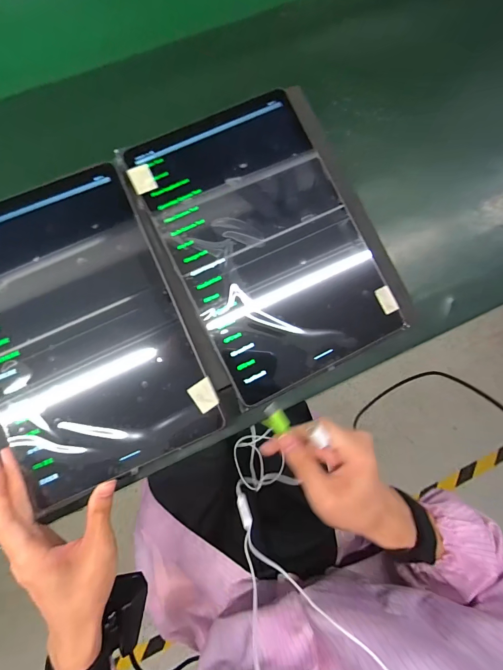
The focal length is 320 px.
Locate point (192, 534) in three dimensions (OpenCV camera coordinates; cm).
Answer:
(-7.3, 24.9, 40.1)

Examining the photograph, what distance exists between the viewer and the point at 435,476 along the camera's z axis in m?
1.085

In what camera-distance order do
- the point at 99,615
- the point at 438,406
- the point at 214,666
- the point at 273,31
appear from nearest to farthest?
the point at 99,615, the point at 214,666, the point at 273,31, the point at 438,406

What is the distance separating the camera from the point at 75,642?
24.5 cm

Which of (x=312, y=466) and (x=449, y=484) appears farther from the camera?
(x=449, y=484)

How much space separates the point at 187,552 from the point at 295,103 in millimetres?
510

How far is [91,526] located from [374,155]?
448 millimetres

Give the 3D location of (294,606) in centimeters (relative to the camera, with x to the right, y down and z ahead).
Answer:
(3.6, 22.7, 26.9)

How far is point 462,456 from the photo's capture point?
1043 mm

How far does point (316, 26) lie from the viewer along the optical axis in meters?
0.346

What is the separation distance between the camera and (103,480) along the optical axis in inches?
10.44

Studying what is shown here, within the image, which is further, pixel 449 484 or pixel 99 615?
pixel 449 484

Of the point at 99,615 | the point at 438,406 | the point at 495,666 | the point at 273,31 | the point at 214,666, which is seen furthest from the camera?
the point at 438,406

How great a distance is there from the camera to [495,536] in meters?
0.319

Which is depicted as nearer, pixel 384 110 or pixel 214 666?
pixel 214 666

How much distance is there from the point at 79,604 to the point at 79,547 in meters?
0.038

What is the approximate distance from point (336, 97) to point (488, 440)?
1095 millimetres

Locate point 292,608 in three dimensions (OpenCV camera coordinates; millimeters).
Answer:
(34, 228, 268)

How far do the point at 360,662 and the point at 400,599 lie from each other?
64 millimetres

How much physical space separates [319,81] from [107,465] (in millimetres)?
429

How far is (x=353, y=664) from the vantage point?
225 mm

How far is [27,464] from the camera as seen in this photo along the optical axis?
0.263 meters

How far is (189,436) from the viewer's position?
27.2 centimetres
